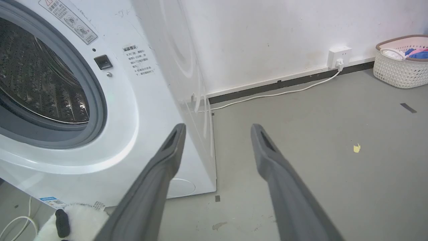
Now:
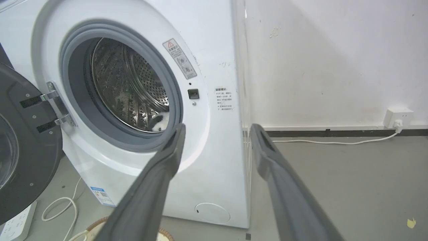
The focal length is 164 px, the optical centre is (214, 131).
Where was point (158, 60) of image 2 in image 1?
[42, 26]
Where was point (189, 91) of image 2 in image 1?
[96, 59]
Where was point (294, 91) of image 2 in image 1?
[240, 47]
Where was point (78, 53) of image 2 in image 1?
out of view
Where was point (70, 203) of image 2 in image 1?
[27, 221]
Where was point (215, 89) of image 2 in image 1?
[123, 50]
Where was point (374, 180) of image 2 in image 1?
[323, 119]
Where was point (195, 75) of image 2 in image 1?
[95, 36]
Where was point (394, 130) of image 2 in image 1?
[336, 70]
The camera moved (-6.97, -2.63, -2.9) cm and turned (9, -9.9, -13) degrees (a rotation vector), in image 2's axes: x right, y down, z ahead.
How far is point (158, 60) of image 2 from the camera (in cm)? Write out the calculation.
Same point in image 1: (42, 26)
Lens distortion: too large to triangulate
Depth by eye: about 33.8 cm
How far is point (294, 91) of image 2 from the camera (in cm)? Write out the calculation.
Same point in image 1: (240, 47)
Lens distortion: small
Without the rotation = (240, 47) rotated by (-9, 9.9, 13) degrees = (283, 85)
Shift in x = 283 - 294 = -11 px
Pixels from centre = 283 - 214 = 69 px
Depth = (focal length * move right - pixels from centre * move ahead) / shift = (164 * (-6.97) - 69 * (-2.9)) / (-11) = (-1143.08 - (-200.1)) / (-11) = -942.98 / (-11) = 85.7 cm
